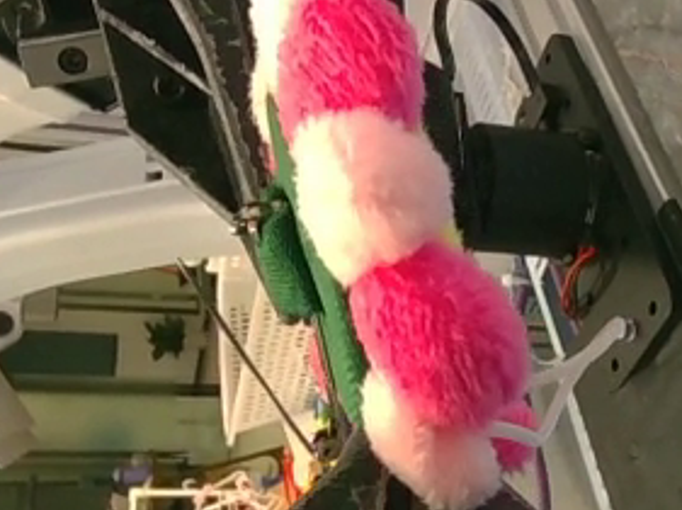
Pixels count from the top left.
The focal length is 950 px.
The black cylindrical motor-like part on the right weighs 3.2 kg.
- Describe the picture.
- A fluffy toy-like item with pink and pale pink pom-pom sections and green fabric is seen up close among black mechanical parts, with a white basket and a room in the background.
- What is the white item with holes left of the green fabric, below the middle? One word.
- Basket
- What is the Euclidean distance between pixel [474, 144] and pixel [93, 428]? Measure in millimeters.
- approx. 5366 mm
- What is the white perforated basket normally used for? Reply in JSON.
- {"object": "white perforated basket", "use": "holding and storing items"}
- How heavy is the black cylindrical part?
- The black cylindrical part weighs 3.2 kg.
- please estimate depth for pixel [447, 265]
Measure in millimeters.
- approx. 86 mm
